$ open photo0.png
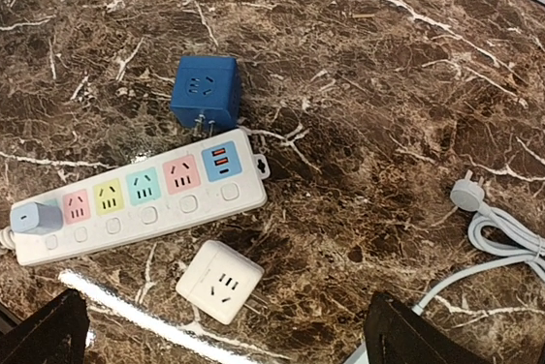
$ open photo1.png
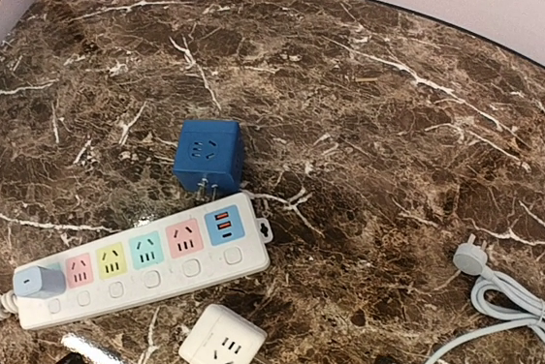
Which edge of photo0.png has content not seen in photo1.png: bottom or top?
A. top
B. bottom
B. bottom
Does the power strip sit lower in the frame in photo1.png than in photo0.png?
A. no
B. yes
B. yes
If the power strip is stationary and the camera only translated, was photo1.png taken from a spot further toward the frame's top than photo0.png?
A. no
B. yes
B. yes
